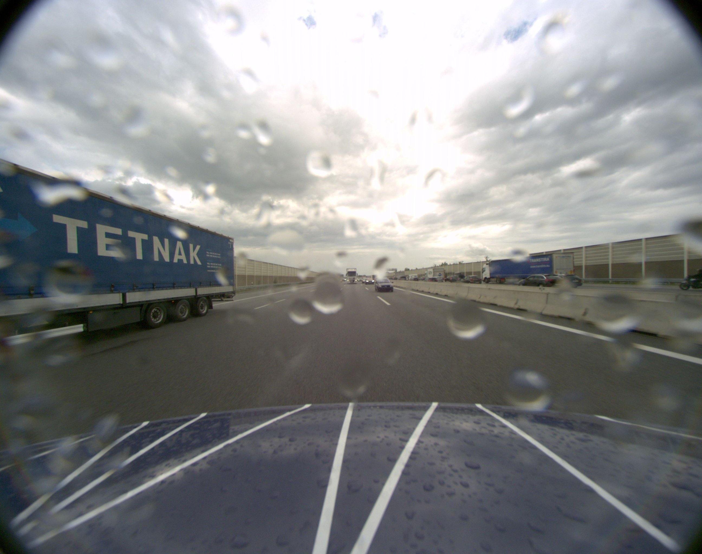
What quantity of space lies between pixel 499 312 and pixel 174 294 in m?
13.0

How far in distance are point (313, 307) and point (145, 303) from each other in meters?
7.73

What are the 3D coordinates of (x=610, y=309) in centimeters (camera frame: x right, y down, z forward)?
(689, 80, 657)

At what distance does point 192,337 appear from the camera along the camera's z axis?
7.41 meters

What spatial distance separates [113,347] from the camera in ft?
21.6

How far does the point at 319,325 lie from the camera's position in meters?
8.63

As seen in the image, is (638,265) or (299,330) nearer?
(299,330)

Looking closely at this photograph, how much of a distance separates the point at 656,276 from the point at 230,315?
47061 mm

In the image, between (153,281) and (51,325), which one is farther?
(153,281)

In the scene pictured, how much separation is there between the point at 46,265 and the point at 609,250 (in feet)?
177

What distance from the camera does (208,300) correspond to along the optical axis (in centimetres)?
1164

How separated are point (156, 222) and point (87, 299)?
3.40 meters

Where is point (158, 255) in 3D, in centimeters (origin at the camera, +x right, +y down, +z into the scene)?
(-675, -83, 856)

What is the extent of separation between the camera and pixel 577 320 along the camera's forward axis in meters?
7.43

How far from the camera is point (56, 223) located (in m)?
5.64

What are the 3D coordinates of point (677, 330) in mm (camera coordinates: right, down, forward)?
(6833, 1058, 5178)

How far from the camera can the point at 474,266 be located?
7984cm

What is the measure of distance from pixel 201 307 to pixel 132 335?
10.2ft

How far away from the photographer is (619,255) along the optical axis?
34.8 meters

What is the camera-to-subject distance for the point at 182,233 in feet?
32.4

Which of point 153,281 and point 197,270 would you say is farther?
point 197,270

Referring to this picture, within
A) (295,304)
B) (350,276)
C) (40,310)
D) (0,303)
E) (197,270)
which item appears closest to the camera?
(0,303)

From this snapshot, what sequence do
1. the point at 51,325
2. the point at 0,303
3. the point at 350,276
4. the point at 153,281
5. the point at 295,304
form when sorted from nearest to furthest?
the point at 0,303 → the point at 51,325 → the point at 153,281 → the point at 295,304 → the point at 350,276
